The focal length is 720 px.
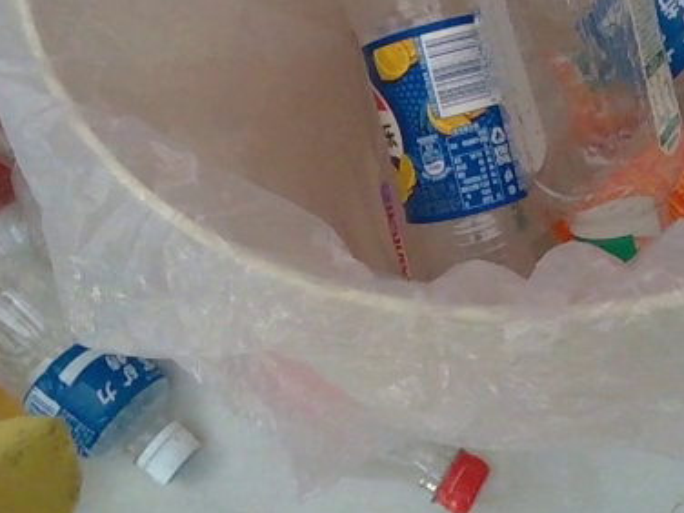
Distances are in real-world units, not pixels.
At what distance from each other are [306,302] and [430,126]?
0.522 feet

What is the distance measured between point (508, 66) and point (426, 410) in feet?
0.588

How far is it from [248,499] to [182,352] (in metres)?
0.300

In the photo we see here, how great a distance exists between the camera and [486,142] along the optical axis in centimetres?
27.6

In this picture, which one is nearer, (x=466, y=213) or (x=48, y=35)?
(x=48, y=35)

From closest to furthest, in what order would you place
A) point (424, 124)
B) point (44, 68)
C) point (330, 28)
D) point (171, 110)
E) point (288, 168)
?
1. point (44, 68)
2. point (171, 110)
3. point (424, 124)
4. point (288, 168)
5. point (330, 28)

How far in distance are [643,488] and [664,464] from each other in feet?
0.057

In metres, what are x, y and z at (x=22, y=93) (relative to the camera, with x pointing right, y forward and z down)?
(-0.071, 0.165, -0.037)

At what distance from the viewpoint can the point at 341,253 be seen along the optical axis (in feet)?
0.522

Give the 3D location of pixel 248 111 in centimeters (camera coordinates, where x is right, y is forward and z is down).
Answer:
(-3.8, 29.3, -5.9)

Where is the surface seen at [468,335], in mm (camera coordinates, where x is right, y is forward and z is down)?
(22, 124, 14)

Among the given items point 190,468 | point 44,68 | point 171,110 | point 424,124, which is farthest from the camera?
point 190,468

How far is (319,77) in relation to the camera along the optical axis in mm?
361

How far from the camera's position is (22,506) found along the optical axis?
90mm

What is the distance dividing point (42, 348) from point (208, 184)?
30.5cm

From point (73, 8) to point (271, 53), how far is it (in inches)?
5.33

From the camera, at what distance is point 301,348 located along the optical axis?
0.462 feet

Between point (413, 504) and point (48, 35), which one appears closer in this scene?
point (48, 35)

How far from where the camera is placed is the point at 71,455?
10.1 centimetres

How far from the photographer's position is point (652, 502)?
0.374 m

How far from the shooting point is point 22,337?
420 mm

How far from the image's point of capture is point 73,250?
6.20 inches
